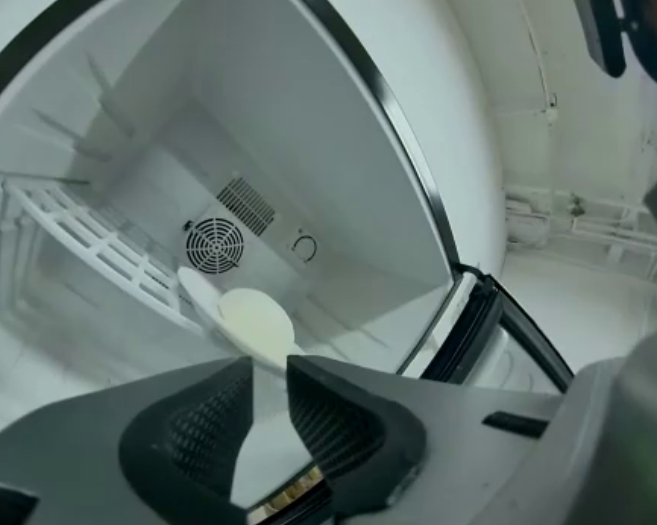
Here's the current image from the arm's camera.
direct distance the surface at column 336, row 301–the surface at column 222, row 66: 0.316 metres
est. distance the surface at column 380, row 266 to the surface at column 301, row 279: 0.131 metres
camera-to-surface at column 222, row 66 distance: 0.141 metres
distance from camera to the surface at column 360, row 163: 0.185 metres
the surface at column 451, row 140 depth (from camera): 1.065 metres
